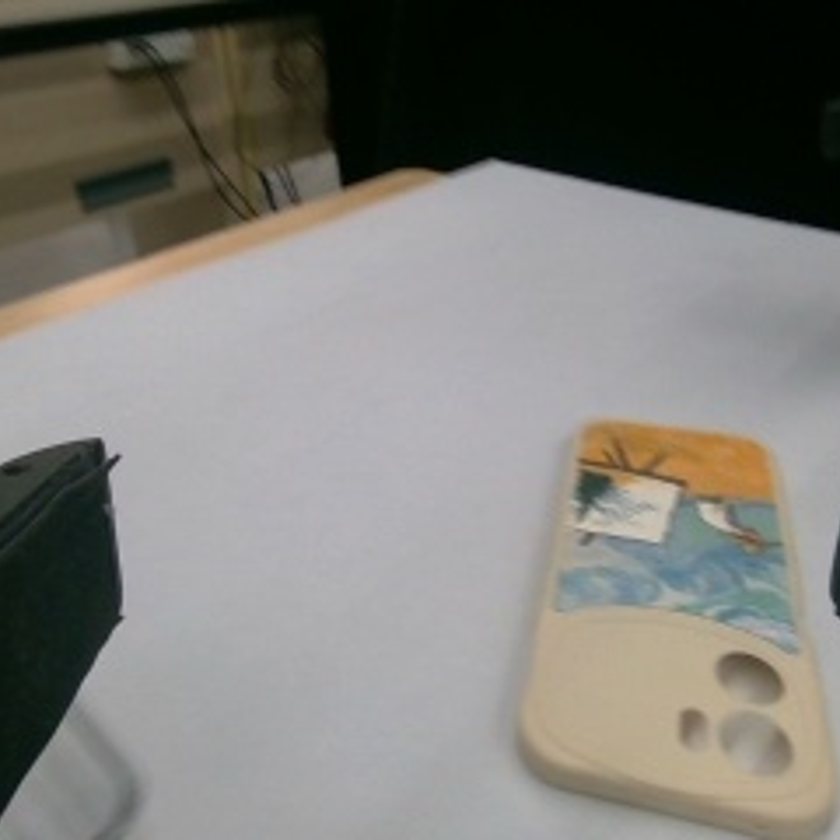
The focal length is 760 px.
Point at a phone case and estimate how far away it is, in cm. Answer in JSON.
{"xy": [673, 614], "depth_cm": 23.8}
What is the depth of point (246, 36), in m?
1.614
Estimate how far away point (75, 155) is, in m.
1.457
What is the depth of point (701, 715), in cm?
21.0
